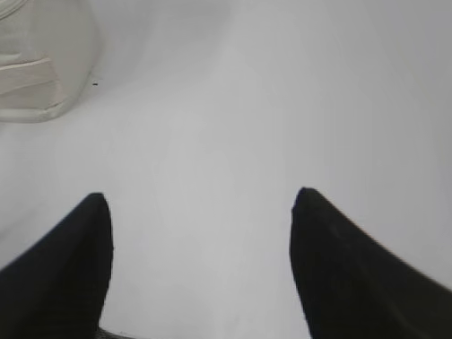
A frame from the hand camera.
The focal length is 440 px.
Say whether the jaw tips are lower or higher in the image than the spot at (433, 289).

Higher.

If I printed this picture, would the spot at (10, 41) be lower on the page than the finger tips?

No.

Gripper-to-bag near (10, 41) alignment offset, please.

Left 5.3 inches, up 0.1 inches.

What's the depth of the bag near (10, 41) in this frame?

12.5 inches.

